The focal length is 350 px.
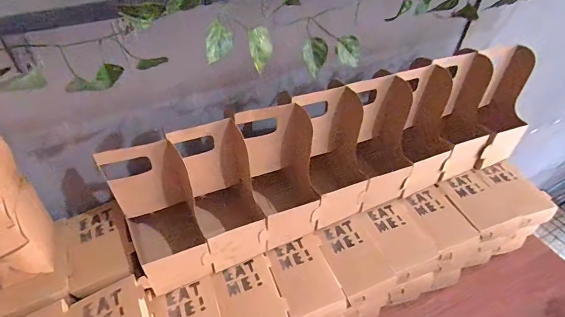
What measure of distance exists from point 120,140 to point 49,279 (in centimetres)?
22.4

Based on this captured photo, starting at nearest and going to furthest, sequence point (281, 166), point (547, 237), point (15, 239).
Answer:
point (15, 239), point (281, 166), point (547, 237)

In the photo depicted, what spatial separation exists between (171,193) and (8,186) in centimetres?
19.7

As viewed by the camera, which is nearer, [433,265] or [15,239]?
[15,239]

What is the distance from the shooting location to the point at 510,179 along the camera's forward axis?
711mm

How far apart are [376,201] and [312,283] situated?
0.280 meters

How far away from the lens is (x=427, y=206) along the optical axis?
2.201 feet

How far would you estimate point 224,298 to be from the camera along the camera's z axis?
1.759 feet

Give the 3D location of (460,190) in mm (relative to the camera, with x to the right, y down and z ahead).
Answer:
(354, 63, 696)

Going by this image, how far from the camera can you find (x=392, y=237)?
0.621 meters

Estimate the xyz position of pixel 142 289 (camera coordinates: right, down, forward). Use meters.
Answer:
(-0.195, 0.182, 0.486)

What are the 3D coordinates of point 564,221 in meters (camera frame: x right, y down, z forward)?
(1.385, 0.312, 1.718)

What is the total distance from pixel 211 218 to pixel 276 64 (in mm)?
298

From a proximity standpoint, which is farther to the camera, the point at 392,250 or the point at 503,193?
the point at 503,193

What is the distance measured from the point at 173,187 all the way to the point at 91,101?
172mm

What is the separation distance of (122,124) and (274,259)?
327 mm

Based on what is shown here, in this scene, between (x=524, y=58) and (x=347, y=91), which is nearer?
(x=347, y=91)

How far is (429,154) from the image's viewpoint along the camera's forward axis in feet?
2.226

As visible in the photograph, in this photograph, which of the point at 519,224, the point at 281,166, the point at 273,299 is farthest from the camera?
the point at 519,224

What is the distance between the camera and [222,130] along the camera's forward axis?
1.644 feet

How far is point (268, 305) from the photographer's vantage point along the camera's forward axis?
1.740 ft

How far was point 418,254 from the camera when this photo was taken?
0.615m

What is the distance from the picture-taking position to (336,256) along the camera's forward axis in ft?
1.942
